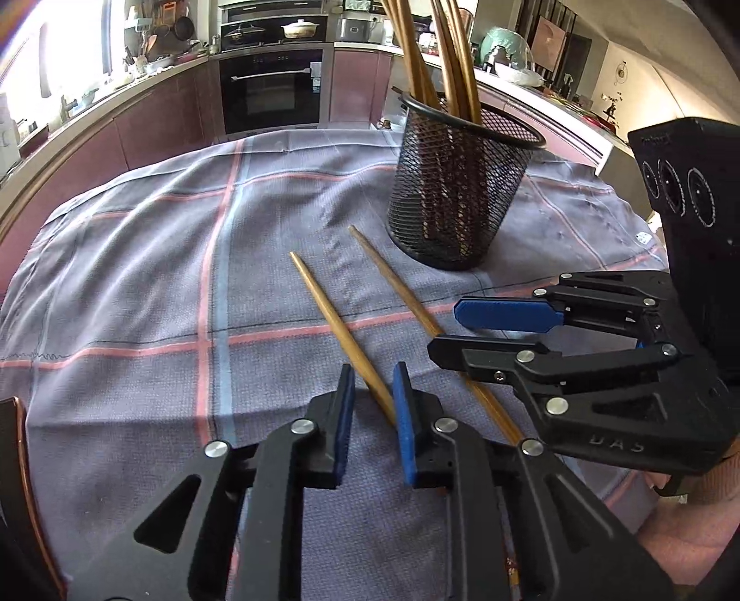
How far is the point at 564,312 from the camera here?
0.12m

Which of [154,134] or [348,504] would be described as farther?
[154,134]

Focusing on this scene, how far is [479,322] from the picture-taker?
0.15 meters

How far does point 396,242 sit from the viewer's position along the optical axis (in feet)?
0.62

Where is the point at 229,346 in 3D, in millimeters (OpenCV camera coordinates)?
(-72, 24, 130)

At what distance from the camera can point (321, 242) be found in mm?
182

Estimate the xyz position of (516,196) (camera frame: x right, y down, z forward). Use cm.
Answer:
(15.5, -11.0, 26.4)

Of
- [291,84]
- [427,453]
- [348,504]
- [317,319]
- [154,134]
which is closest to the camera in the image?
[427,453]

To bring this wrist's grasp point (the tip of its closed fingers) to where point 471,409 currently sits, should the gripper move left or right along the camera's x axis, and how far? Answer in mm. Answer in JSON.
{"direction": "right", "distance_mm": 49}

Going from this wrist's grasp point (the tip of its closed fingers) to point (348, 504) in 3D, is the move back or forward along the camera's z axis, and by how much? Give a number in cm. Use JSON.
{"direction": "back", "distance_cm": 3.5}

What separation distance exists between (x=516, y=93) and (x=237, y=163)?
857 millimetres

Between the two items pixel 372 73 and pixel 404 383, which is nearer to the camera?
pixel 404 383

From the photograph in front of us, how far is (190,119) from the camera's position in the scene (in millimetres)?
1169

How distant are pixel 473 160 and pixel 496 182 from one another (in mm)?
20

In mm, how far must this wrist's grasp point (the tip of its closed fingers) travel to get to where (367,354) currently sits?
12

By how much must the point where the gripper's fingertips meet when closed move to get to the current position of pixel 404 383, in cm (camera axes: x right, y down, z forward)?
(1.2, -0.3, -2.8)

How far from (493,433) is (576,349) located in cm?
9.2

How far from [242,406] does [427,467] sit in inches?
3.49

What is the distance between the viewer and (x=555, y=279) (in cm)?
19.2

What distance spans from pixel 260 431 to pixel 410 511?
0.07 meters

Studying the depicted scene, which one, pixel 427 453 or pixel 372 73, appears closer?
pixel 427 453

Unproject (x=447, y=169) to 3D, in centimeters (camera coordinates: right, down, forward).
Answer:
(3.9, -6.8, 13.5)

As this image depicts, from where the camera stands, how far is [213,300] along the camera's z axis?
0.14m

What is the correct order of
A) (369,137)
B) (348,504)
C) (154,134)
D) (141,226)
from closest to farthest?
(348,504) → (141,226) → (369,137) → (154,134)

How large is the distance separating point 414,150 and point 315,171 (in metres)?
0.12

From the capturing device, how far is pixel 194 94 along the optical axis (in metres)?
1.15

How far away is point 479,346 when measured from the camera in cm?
11.4
